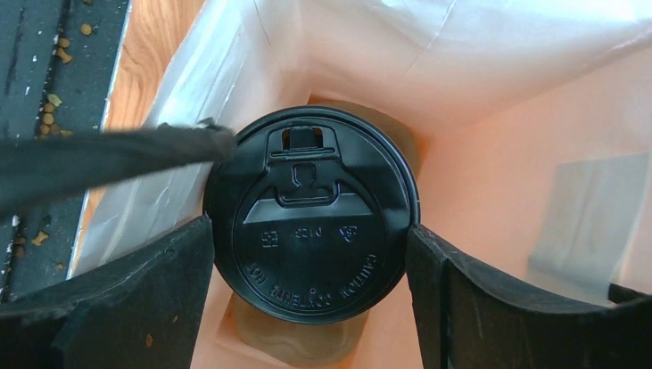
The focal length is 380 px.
**What's the distance to the spot at pixel (490, 362) from the camera position?
[a] 3.9 cm
[b] 6.9 cm**
b

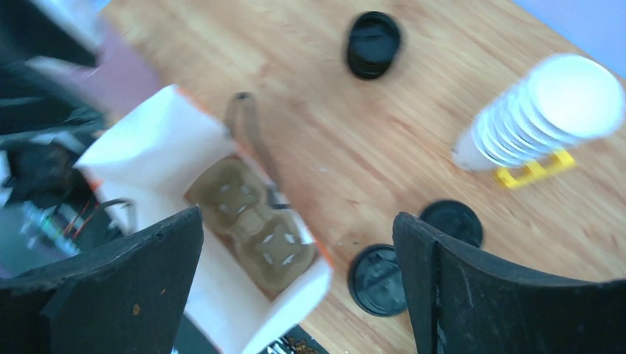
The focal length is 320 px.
**What's the distance to the spot at pixel (606, 134) from the camera position?
[a] 55.4 cm
[b] 84.3 cm**
a

